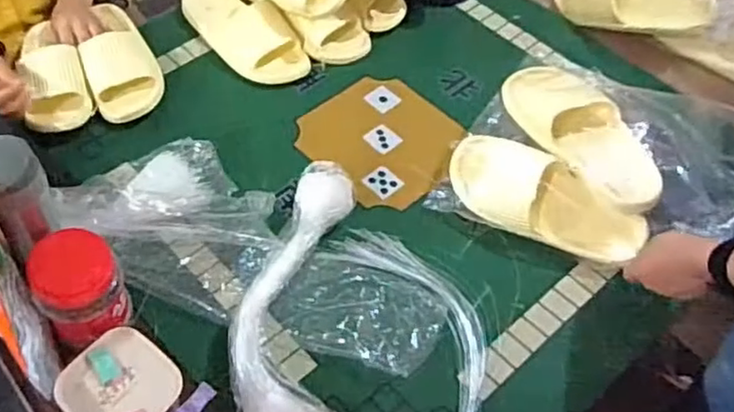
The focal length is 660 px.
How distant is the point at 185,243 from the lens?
2.694 ft

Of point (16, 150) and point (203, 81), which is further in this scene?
point (203, 81)

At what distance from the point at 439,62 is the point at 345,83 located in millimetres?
160

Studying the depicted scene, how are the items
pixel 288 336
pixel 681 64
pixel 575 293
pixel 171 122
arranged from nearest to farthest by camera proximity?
pixel 288 336, pixel 575 293, pixel 171 122, pixel 681 64

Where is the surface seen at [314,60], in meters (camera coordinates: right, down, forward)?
(-0.086, -0.230, 1.045)

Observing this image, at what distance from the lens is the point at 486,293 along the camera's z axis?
84.4 centimetres

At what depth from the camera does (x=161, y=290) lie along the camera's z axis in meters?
0.773

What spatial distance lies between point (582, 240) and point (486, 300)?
0.148 meters

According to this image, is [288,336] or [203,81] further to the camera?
[203,81]

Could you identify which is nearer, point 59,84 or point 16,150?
point 16,150

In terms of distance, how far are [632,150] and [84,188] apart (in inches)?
26.92

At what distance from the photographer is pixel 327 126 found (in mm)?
984

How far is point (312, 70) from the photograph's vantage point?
3.406 feet

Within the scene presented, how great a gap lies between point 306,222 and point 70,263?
0.289 m

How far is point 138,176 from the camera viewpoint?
32.96 inches

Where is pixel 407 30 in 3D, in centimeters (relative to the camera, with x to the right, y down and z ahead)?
(6.2, -29.0, 111.9)

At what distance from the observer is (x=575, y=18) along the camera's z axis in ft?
3.845

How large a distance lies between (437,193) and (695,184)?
0.309 m

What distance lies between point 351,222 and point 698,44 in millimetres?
702

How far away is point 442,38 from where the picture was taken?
1112 mm

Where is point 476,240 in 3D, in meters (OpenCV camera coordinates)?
(0.140, 0.046, 0.889)

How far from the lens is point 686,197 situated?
0.890 meters

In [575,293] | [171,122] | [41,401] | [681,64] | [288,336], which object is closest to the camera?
[41,401]
